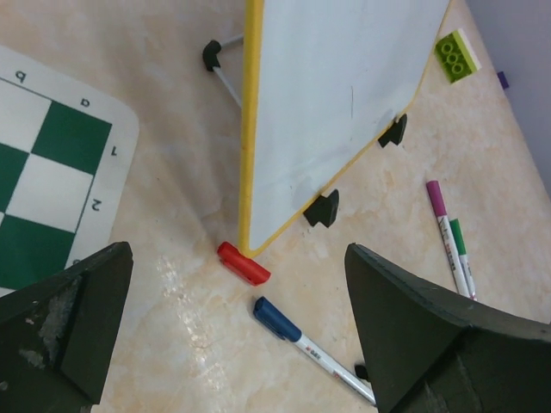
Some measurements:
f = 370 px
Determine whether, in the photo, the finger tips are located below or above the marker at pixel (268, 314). Above.
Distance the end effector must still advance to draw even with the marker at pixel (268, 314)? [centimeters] 2.8cm.
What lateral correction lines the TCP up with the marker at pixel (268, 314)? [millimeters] Right by 23mm.
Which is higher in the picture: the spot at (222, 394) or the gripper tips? The gripper tips.
